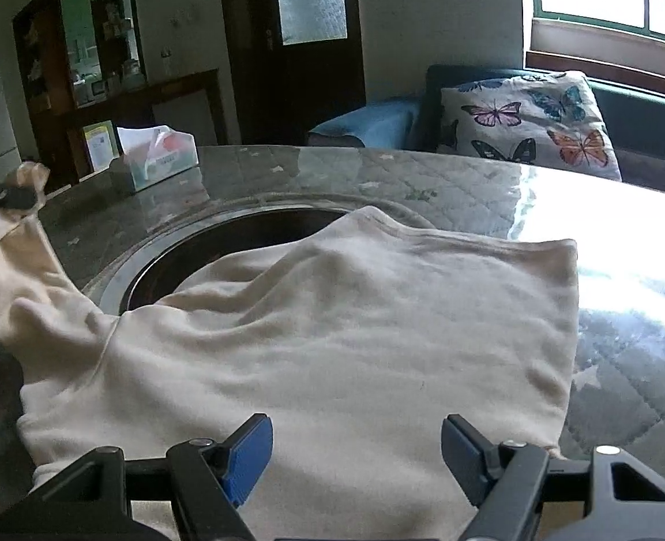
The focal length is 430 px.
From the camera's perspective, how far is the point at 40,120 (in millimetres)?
3675

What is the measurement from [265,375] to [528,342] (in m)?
0.151

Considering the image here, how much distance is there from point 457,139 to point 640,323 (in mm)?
1355

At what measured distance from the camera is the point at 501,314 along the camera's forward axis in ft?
0.827

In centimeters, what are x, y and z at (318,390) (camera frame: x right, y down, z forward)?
(-0.8, 6.2, 21.6)

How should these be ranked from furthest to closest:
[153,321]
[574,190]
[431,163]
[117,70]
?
[117,70]
[431,163]
[574,190]
[153,321]

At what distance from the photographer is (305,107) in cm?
247.6

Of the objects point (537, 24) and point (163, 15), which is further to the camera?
point (163, 15)

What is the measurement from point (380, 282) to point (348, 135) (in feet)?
3.693

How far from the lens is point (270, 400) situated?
21.3 centimetres

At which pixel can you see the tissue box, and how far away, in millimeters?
(157, 159), 598 millimeters

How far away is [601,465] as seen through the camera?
0.068 meters

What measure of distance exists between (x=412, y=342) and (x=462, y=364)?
34 mm

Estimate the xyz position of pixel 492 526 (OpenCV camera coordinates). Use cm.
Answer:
(2.6, 4.0, 5.6)

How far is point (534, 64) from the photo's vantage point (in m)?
1.795

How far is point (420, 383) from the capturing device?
21.0 cm

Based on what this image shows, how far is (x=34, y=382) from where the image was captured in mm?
230

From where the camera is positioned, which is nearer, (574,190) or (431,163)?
(574,190)
